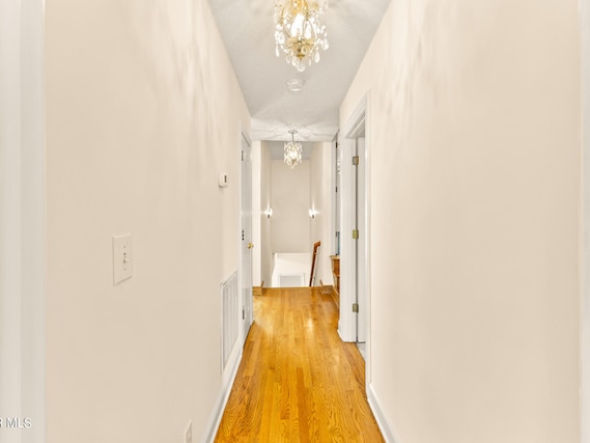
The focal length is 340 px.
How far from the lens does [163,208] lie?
4.10 ft

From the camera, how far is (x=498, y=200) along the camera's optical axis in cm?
88

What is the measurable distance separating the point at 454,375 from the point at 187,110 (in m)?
1.48

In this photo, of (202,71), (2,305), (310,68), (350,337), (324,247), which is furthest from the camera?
(324,247)

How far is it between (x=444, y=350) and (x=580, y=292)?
2.11 ft

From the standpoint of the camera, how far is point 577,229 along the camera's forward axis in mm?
641

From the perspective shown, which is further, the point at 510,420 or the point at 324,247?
the point at 324,247

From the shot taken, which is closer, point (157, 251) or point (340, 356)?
point (157, 251)

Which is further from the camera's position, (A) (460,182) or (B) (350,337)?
(B) (350,337)

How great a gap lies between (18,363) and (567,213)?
987 mm

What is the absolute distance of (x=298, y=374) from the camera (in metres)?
2.67

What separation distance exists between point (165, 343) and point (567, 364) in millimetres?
1189

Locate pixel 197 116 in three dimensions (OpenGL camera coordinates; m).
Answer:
(-0.47, 0.51, -1.69)

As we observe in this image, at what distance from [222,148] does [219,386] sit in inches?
59.5

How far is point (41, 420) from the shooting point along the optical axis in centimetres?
57

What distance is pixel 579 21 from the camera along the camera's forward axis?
616 mm

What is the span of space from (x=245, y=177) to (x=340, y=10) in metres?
1.97

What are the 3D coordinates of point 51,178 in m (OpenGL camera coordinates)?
(-0.45, 0.08, -0.65)

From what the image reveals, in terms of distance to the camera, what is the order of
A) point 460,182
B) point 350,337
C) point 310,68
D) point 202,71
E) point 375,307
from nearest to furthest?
point 460,182 → point 202,71 → point 375,307 → point 310,68 → point 350,337

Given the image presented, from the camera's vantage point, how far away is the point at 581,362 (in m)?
0.61

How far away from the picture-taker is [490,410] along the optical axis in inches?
36.2

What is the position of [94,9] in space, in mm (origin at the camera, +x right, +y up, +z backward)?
(-462, 490, -811)

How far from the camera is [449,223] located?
1151 mm
